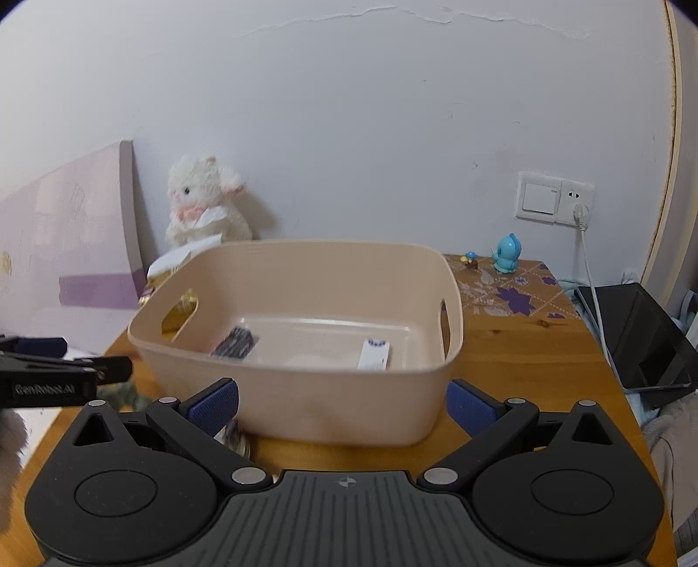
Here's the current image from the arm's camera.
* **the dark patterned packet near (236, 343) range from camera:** 40.4 centimetres
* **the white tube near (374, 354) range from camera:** 37.7 centimetres
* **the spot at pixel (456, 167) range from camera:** 52.5 centimetres
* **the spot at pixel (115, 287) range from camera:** 63.0 centimetres
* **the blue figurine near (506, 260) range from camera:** 53.9 centimetres
